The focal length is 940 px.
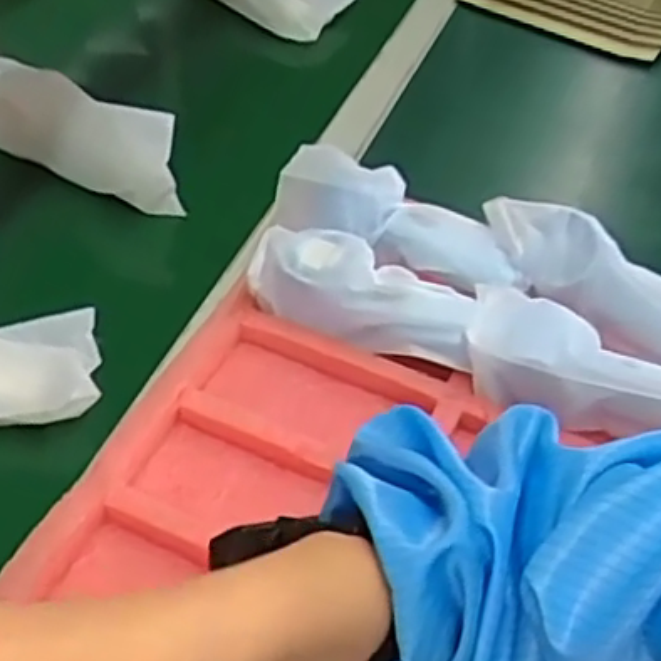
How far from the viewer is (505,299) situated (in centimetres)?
62.4

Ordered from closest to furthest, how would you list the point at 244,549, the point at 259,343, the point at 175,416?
the point at 244,549, the point at 175,416, the point at 259,343

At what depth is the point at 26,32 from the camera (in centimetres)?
129.4

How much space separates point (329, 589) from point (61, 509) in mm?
188

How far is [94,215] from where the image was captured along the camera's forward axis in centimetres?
81.7

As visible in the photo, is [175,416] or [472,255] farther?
[472,255]

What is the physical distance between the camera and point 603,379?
1.866 ft

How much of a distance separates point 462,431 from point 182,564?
0.200 metres

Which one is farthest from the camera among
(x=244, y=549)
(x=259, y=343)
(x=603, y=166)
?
(x=603, y=166)

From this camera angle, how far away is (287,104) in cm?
107.4

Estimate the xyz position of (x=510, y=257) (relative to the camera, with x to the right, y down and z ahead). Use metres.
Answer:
(0.122, -0.049, 0.646)

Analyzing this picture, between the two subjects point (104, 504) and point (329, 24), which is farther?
point (329, 24)

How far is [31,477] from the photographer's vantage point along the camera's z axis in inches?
25.23

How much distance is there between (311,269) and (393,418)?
160 mm

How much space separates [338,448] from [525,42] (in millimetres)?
664

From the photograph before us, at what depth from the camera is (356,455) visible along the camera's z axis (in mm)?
474

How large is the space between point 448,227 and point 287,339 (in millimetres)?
145

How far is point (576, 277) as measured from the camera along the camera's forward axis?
2.126 ft

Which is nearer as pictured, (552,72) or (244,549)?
(244,549)

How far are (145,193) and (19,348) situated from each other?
193 mm

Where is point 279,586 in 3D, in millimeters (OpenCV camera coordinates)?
(-20, 100, 362)

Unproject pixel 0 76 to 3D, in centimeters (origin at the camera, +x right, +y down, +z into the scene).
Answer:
(-27.2, -20.9, 77.8)

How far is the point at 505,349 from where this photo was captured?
0.582 m
